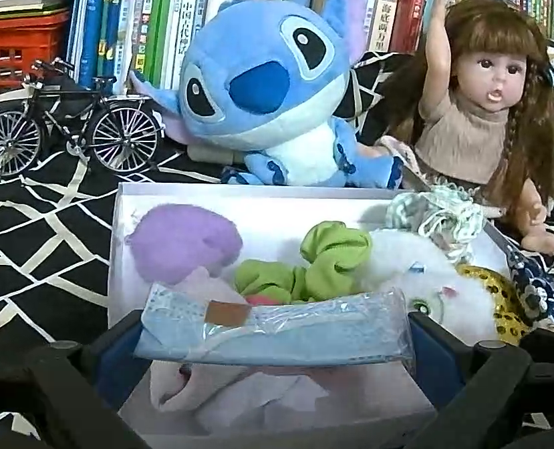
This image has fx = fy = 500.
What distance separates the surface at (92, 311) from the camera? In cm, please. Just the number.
29.0

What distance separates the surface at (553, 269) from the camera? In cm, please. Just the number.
42.4

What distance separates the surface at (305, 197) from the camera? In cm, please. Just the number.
41.2

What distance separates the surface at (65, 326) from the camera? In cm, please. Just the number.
27.3

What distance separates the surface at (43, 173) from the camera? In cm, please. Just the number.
43.2

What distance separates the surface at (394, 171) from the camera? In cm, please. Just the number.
42.9

